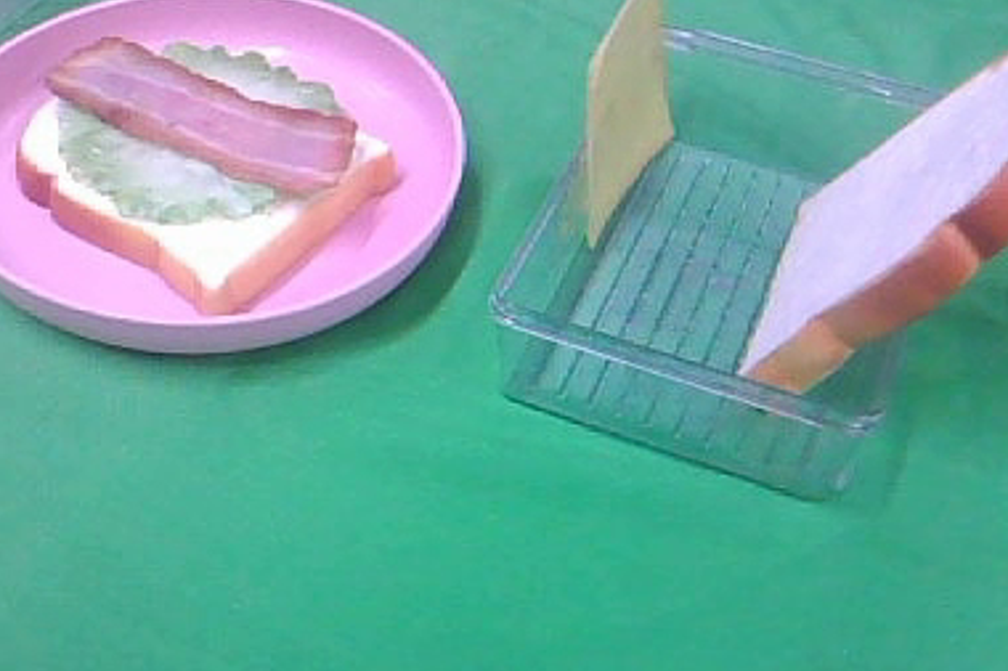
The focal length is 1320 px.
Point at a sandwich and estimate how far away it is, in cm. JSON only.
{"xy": [202, 163], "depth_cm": 50.7}
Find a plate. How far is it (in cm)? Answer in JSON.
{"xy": [59, 277], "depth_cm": 49.7}
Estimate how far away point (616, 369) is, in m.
0.447
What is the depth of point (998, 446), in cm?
47.3
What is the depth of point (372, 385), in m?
0.477
